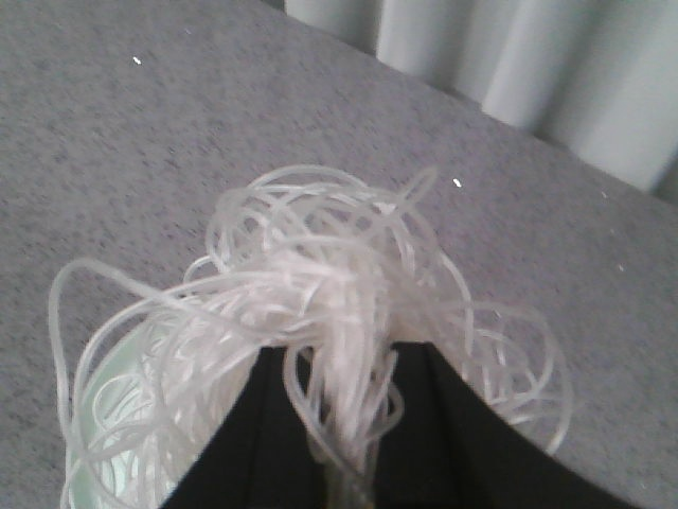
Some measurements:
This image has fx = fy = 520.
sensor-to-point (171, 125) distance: 50 centimeters
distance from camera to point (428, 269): 40 centimeters
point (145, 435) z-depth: 20 centimeters
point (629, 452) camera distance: 35 centimeters
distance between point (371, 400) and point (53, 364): 33 centimeters
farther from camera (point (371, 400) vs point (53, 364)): point (53, 364)
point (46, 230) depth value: 42 centimeters
